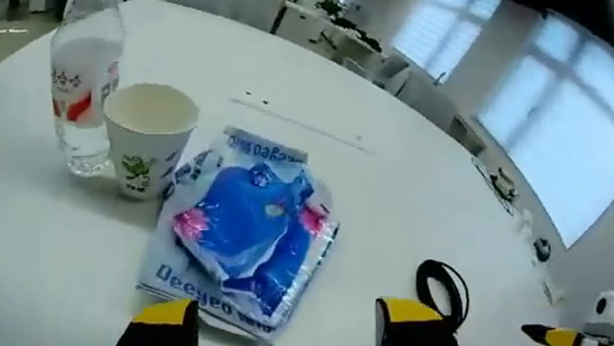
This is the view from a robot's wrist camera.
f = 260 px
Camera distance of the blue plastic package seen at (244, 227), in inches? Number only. 7.8
